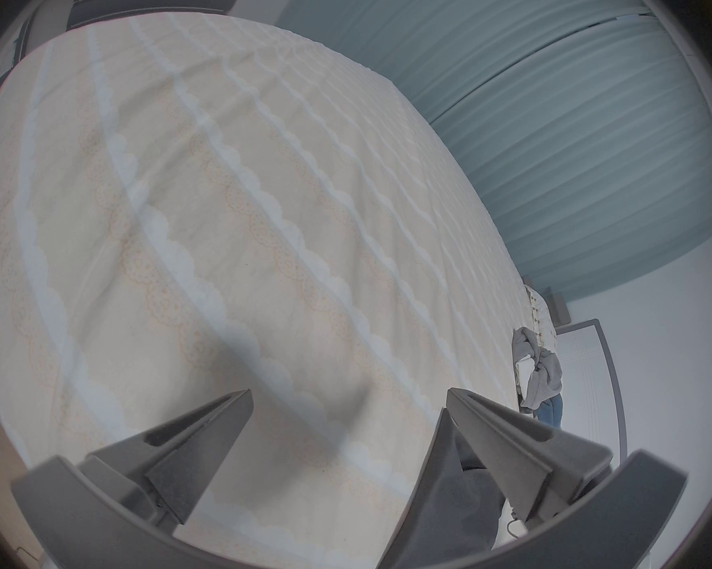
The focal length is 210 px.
Q1. Estimate how far from the lens the spot at [330, 166] is.
A1. ~207 millimeters

Q2. Going by depth from the camera, is the spot at [528, 344] the nearer one relative to the spot at [230, 337]? Yes or no?
A2. no

Q3. Distance of the spot at [218, 353] relative to the spot at [528, 344]?
A3. ~690 millimeters

Q4. does the spot at [228, 164] sit further than 75 millimeters away from the lens
Yes or no?
A4. yes

Q5. Which one is farther, camera-wise: the spot at [377, 424] or the spot at [296, 411]?
A5. the spot at [377, 424]

